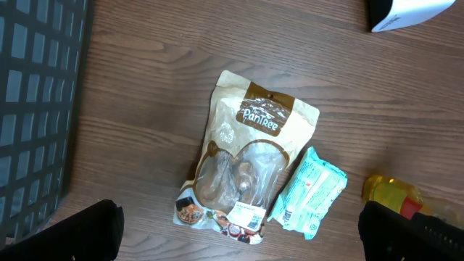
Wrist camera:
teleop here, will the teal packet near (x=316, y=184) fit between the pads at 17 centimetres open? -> yes
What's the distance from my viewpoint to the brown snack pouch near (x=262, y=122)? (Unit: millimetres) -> Close to 337 millimetres.
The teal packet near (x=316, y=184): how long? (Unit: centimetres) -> About 11.6 centimetres.
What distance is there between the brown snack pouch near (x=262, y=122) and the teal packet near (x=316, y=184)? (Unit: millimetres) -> It's about 119 millimetres.
